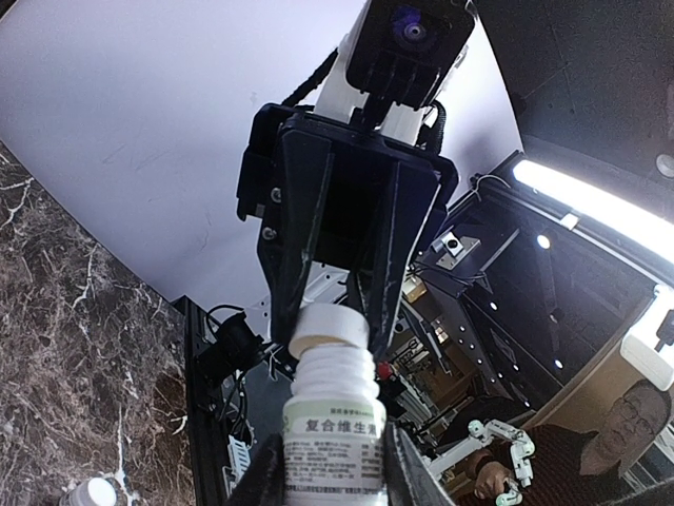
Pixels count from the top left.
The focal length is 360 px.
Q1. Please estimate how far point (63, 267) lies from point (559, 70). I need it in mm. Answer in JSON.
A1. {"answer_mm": 3139}

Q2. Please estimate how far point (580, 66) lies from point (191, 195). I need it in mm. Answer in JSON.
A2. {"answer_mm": 2791}

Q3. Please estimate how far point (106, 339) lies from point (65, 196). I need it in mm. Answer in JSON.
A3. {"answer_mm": 338}

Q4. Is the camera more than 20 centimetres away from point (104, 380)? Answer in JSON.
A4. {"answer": true}

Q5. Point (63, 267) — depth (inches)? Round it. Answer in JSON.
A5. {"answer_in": 17}

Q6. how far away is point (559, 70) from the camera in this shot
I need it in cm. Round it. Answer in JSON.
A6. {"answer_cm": 215}

